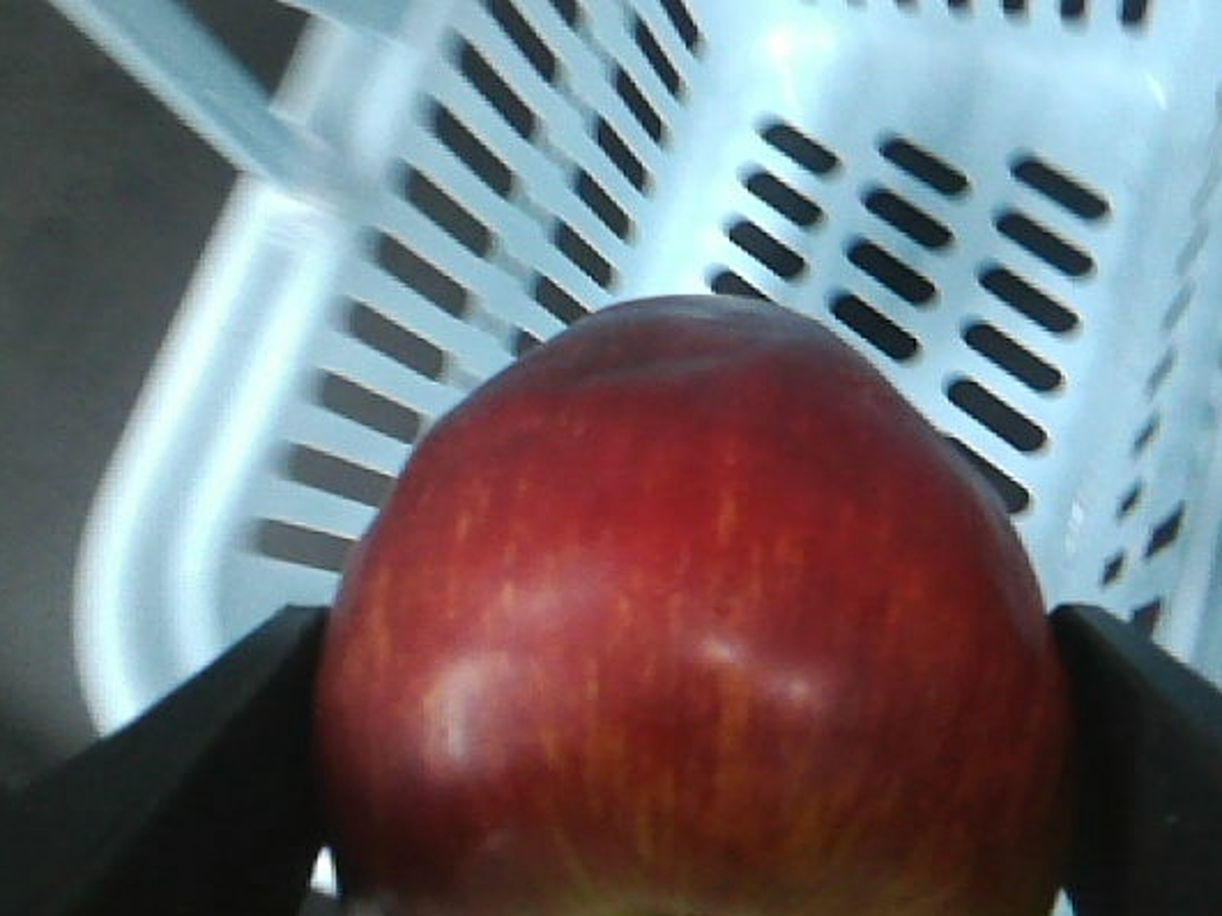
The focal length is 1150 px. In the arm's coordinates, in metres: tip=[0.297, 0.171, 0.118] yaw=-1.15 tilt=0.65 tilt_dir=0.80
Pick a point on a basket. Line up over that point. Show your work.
Basket: pixel (1078, 153)
Going straight down, the gripper lands at: (703, 692)
Offset right in the image ≈ 0.056 m
Offset up in the image ≈ 0.155 m
Image right, in the arm's axes = (cos(yaw), sin(yaw)) = (cos(-1.15), sin(-1.15)) = (0.408, -0.913)
Image up, in the arm's axes = (-sin(yaw), cos(yaw)) = (0.913, 0.408)
Move = offset right × image right + offset up × image up = 0.056 × (0.408, -0.913) + 0.155 × (0.913, 0.408) = (0.164, 0.012) m
Goal = tip + move = (0.297, 0.171) + (0.164, 0.012) = (0.461, 0.183) m
Length of the move = √(0.164² + 0.012²) = 0.164 m
Lined up before the move (within 0.02 m)? 0.164 ≥ 0.02, so no
